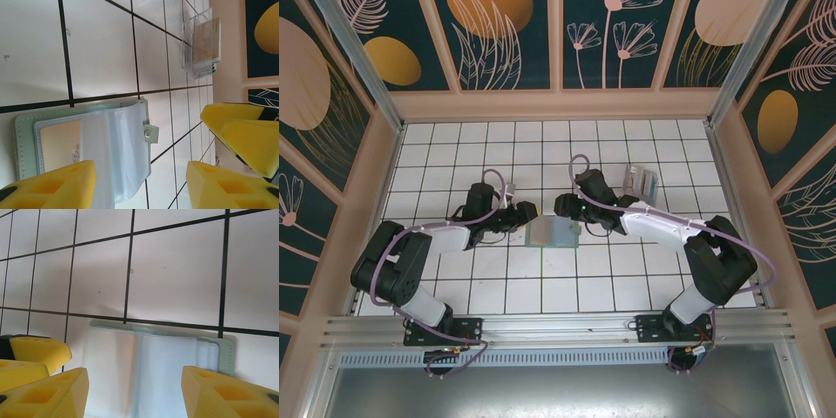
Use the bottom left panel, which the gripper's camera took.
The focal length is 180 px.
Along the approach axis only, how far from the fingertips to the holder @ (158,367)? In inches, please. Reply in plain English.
Projected onto the approach axis, the distance from the fingertips to the holder @ (158,367) comes to 2.8 inches.

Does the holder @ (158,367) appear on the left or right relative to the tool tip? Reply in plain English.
Relative to my fingers, the holder @ (158,367) is on my right.

